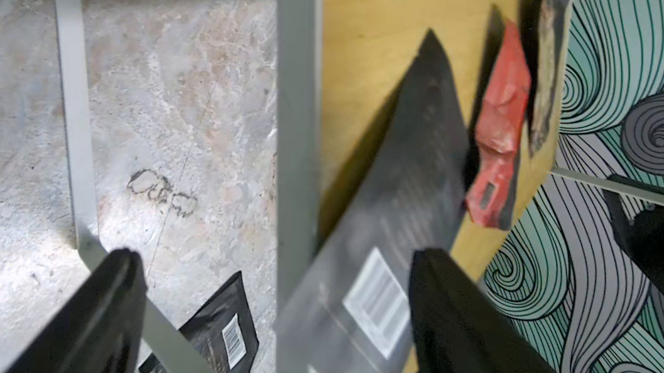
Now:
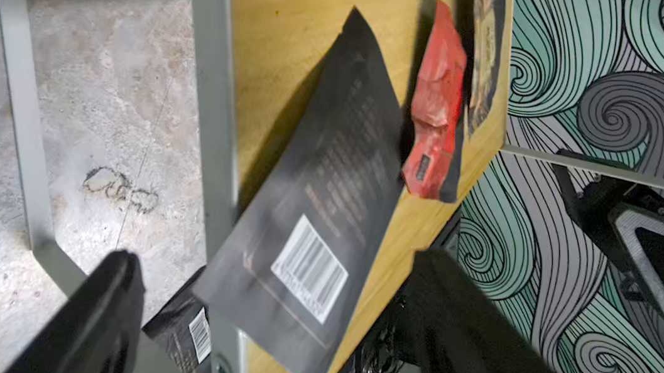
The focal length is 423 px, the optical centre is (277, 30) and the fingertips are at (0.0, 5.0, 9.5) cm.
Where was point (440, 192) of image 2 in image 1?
[498, 220]
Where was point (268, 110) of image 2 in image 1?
[348, 137]
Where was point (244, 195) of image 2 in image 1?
[323, 226]
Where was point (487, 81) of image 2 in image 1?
[546, 103]
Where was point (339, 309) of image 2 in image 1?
[402, 345]
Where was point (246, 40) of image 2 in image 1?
[333, 66]
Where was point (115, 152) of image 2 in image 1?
[159, 155]
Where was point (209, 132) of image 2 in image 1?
[288, 158]
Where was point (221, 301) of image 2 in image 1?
[296, 334]
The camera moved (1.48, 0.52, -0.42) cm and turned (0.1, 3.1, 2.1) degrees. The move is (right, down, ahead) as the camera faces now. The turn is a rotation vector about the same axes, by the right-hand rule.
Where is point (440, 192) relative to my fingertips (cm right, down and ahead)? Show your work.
Match in image 1: (498, 220)
Lens distortion: small
With the camera's turn undone = (498, 220) rotated by (-0.1, -3.1, -2.1) degrees = (476, 208)
Disparity in x = 476 - 440 = 36 px
Pixels from centre = 476 - 277 = 199 px
Depth = (focal length * move right - pixels from centre * move ahead) / disparity = (423 * 1.48 - 199 * (-0.42)) / 36 = (626.04 - (-83.58)) / 36 = 709.62 / 36 = 19.7 cm
Right of the camera ≈ 7.6 cm
Down from the camera ≈ 7.0 cm
From the fingertips = (right, down, depth) - fingertips = (7.6, 7.0, 19.7) - (0.0, 5.0, 9.5) = (7.6, 2.0, 10.2) cm
Between the fingers? no
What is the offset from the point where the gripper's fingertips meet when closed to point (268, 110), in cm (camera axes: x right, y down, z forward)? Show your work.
Match in image 1: (348, 137)
Lens distortion: small
With the camera's turn undone = (348, 137) rotated by (-0.1, -3.1, -2.1) degrees = (329, 135)
Disparity in x = 329 - 268 = 61 px
Pixels from centre = 329 - 277 = 52 px
Depth = (focal length * move right - pixels from centre * move ahead) / disparity = (423 * 1.48 - 52 * (-0.42)) / 61 = (626.04 - (-21.84)) / 61 = 647.88 / 61 = 10.6 cm
Right of the camera = (x - centre x) * depth / focal length = (268 - 277) * 10.6 / 423 = -0.2 cm
Down from the camera = (y - centre y) * depth / focal length = (110 - 30) * 10.6 / 423 = 2.0 cm
From the fingertips = (right, down, depth) - fingertips = (-0.2, 2.0, 10.6) - (0.0, 5.0, 9.5) = (-0.2, -3.0, 1.1) cm
Between the fingers? no
